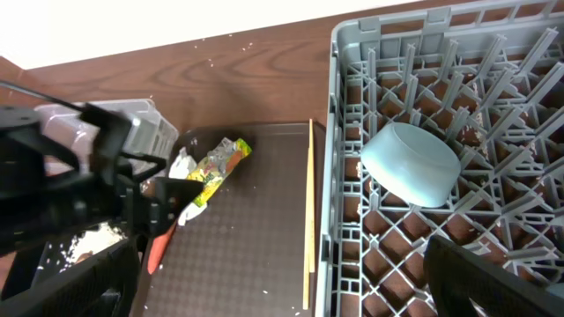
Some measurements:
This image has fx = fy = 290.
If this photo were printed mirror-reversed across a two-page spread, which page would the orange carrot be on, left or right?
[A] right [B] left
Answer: [A]
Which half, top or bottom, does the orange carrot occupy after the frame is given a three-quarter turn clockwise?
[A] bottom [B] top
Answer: [A]
